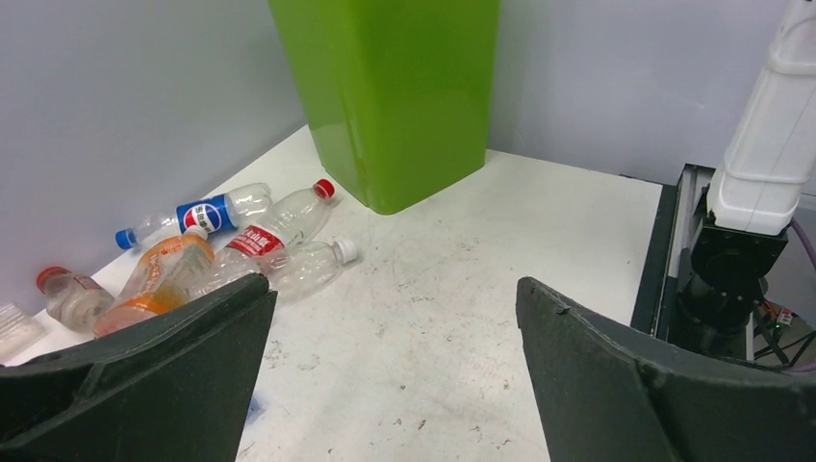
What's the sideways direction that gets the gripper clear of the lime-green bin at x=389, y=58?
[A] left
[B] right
B
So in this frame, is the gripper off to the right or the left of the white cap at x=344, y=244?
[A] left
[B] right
B
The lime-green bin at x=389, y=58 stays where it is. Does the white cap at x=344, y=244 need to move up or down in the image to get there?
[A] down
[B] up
B
